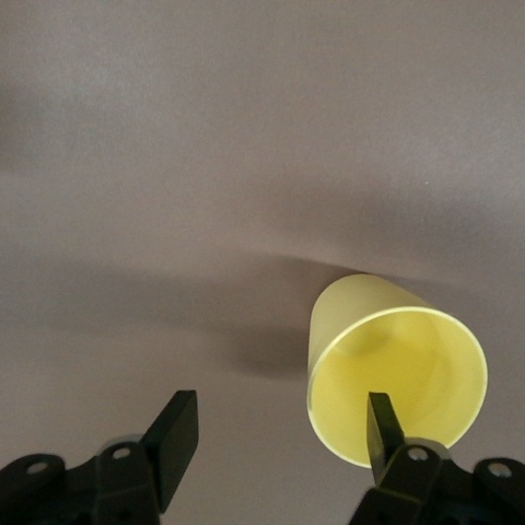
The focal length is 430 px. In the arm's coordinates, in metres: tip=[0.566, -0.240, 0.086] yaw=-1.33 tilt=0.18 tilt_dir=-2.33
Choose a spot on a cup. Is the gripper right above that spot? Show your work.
Cup: at (377, 339)
Spot straight below the gripper: (275, 339)
Gap right in the image ≈ 0.059 m
Gap up in the image ≈ 0.000 m
Image right, in the arm's axes = (cos(yaw), sin(yaw)) = (cos(-1.33), sin(-1.33)) = (0.238, -0.971)
Image up, in the arm's axes = (-sin(yaw), cos(yaw)) = (0.971, 0.238)
Move = gap right * image right + gap up * image up = 0.059 * (0.238, -0.971) + 0.000 * (0.971, 0.238) = (0.014, -0.057) m
New position = tip + move = (0.566, -0.240) + (0.014, -0.057) = (0.580, -0.297) m
Distance to move = sqrt(0.014^2 + (-0.057)^2) = 0.059 m
Lined up (within 0.02 m)? 0.059 >= 0.02, so no
